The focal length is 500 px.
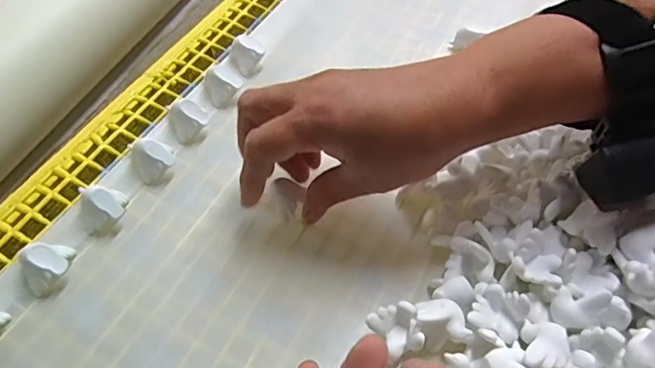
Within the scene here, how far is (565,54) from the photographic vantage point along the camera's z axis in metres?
0.245

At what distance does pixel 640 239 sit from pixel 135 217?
0.974 feet

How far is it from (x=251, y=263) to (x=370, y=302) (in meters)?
0.077

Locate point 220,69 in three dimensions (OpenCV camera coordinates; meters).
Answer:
(-0.078, -0.084, 0.372)

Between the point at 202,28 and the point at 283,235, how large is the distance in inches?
8.64

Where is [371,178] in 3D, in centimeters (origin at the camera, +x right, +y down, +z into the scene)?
(2.4, -0.3, 27.5)

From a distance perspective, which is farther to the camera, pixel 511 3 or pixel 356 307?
pixel 511 3

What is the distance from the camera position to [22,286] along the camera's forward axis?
0.962 ft

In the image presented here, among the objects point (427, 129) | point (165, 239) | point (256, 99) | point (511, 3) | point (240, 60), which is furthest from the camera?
point (511, 3)

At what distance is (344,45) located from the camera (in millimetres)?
429

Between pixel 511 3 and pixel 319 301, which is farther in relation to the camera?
pixel 511 3

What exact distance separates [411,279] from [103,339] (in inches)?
7.04

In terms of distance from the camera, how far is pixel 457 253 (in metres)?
0.303

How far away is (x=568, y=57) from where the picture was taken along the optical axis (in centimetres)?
24.5

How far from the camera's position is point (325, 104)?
0.843ft

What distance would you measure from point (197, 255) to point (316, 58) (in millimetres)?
195

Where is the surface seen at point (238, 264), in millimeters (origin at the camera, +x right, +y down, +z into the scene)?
(-55, 50, 311)

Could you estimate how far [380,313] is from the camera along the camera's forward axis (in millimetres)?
271

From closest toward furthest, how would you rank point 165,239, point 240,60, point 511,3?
point 165,239
point 240,60
point 511,3

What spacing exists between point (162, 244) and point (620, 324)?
0.263m

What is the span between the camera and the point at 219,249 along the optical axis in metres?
0.317

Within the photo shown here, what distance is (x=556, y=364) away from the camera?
0.242 metres
